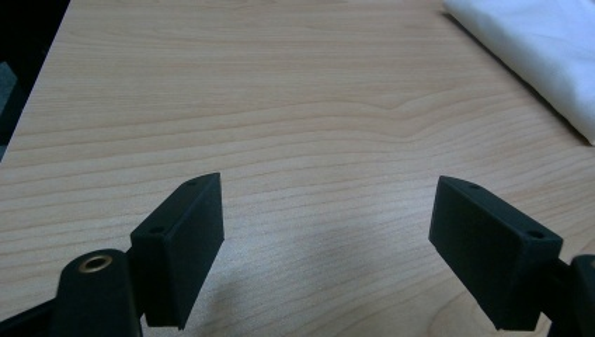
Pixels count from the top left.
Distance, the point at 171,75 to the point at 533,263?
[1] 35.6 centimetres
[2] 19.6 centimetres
2
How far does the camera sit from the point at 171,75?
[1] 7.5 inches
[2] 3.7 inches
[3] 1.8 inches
1
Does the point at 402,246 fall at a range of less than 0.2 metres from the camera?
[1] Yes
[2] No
1
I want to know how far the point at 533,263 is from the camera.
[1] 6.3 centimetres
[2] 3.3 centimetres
1
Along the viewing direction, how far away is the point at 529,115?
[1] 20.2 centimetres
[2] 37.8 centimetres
1
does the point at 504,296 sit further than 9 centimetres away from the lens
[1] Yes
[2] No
2
